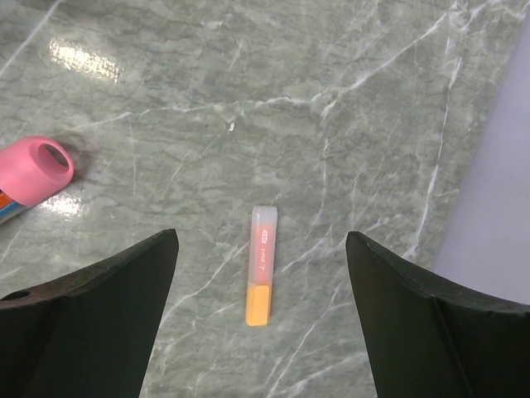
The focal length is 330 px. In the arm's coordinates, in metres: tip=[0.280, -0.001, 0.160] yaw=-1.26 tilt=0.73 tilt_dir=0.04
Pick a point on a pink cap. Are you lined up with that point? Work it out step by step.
Pink cap: at (31, 174)
Going straight down, the gripper lands at: (227, 189)
Error right in the picture ~ -0.137 m
Error up in the picture ~ 0.021 m
Picture right, in the arm's axes = (cos(yaw), sin(yaw)) = (cos(-1.26), sin(-1.26)) = (0.306, -0.952)
Picture up, in the arm's axes = (-sin(yaw), cos(yaw)) = (0.952, 0.306)
Move = error right * picture right + error up * picture up = -0.137 * (0.306, -0.952) + 0.021 * (0.952, 0.306) = (-0.022, 0.137) m
Target = tip + move = (0.280, -0.001) + (-0.022, 0.137) = (0.258, 0.136) m
Distance to move = sqrt((-0.022)**2 + 0.137**2) = 0.139 m
Lined up (within 0.02 m)? 0.139 >= 0.02, so no
